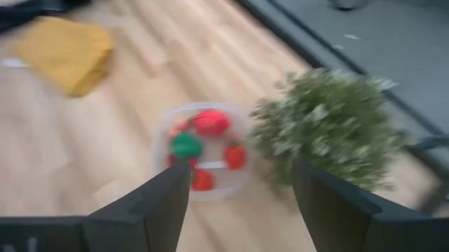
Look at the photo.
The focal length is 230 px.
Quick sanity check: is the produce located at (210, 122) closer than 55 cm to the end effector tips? yes
